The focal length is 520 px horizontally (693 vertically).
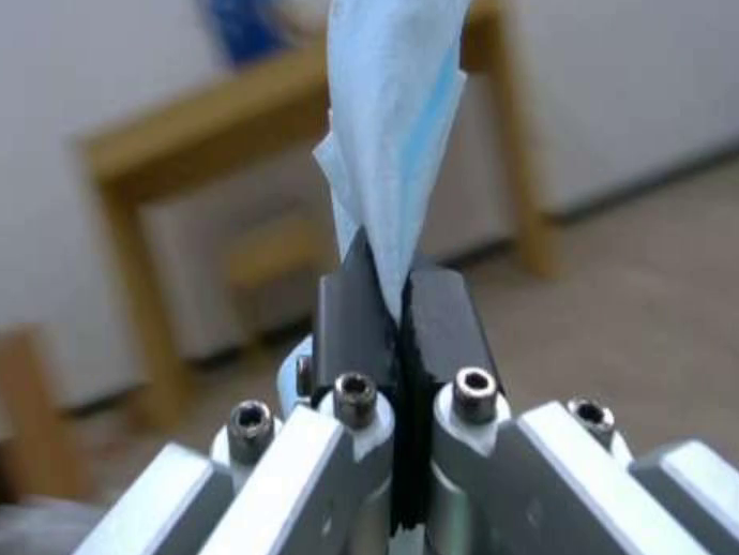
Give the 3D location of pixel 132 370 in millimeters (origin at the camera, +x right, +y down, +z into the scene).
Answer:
(-991, 290, 2119)

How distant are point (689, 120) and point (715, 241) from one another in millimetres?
900

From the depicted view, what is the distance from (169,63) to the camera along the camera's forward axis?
1962mm

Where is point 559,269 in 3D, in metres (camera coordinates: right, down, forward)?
(0.579, -0.020, 1.640)

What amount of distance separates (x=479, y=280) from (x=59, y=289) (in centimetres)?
166.5

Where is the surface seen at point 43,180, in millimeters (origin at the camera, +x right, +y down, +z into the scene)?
(-1308, -292, 1995)

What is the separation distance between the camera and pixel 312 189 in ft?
6.90

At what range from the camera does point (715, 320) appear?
114.4 centimetres

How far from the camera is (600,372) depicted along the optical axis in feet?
3.70

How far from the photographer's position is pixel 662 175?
2.01m

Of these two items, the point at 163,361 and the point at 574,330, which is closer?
the point at 574,330

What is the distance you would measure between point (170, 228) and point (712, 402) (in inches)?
72.38

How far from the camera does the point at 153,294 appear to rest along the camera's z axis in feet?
6.55

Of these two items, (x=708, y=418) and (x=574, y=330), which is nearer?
(x=708, y=418)

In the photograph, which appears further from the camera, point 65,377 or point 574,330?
point 65,377

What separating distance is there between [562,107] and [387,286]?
2198 millimetres

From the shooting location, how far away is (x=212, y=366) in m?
1.99

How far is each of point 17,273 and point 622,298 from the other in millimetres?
2185

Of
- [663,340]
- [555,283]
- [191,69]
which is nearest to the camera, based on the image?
[663,340]

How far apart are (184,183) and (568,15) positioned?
158.9cm

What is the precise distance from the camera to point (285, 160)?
2.09 m

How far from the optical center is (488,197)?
7.053 ft

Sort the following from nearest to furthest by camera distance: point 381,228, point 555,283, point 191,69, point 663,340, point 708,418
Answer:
point 381,228
point 708,418
point 663,340
point 555,283
point 191,69
